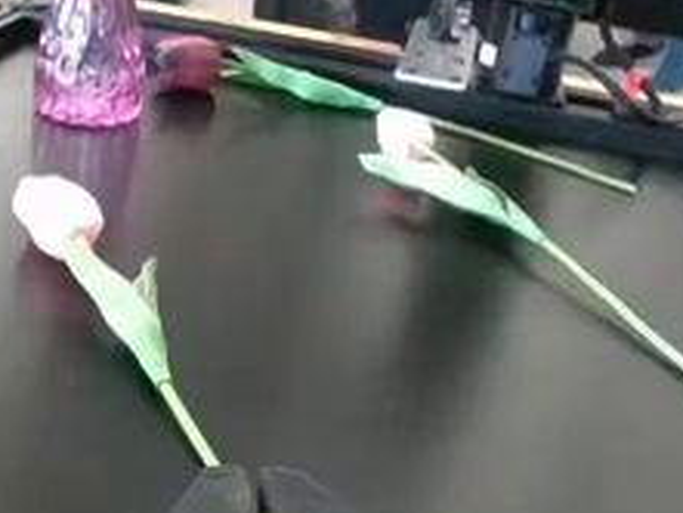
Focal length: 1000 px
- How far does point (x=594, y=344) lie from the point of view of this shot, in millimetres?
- I'd say 462 millimetres.
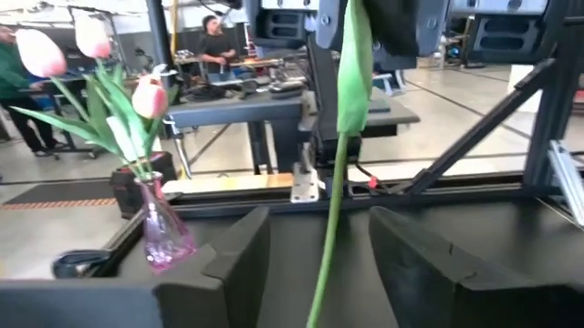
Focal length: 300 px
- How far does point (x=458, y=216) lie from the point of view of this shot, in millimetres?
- I'd say 483 millimetres.
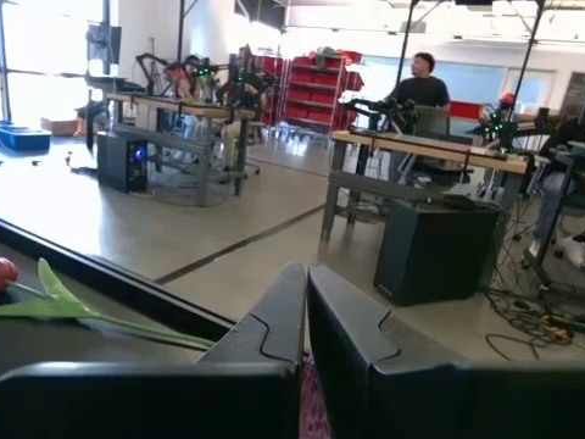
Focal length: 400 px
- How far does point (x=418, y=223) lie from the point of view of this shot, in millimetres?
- I'd say 2038 millimetres.
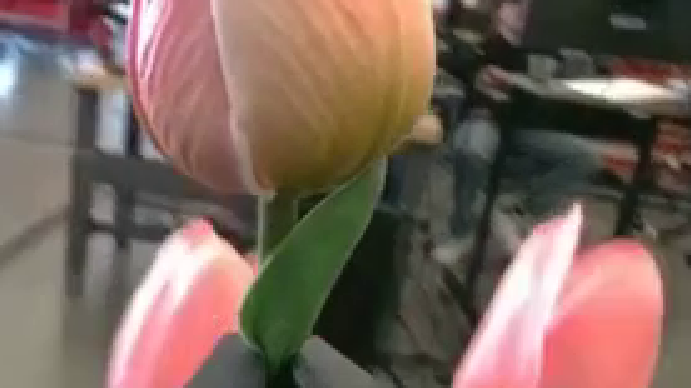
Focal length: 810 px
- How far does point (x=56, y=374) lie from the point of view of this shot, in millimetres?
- I'd say 2260 millimetres.
